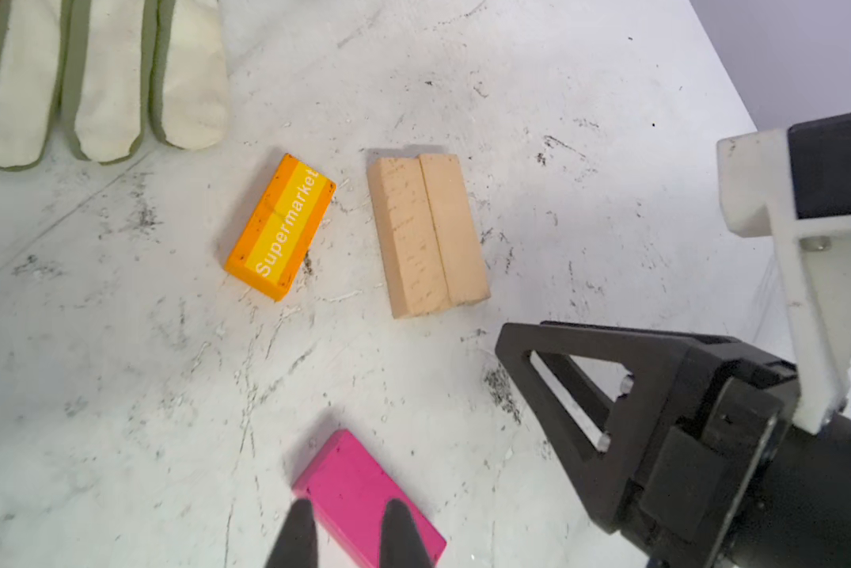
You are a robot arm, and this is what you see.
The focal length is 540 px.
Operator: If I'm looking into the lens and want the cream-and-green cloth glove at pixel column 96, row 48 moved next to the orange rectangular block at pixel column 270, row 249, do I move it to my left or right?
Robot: left
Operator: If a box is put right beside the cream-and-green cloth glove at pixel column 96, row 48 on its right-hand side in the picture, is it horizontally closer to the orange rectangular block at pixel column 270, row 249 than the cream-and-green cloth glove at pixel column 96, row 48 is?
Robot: yes
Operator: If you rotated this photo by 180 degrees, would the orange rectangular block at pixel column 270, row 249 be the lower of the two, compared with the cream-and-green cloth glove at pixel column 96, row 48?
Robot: no
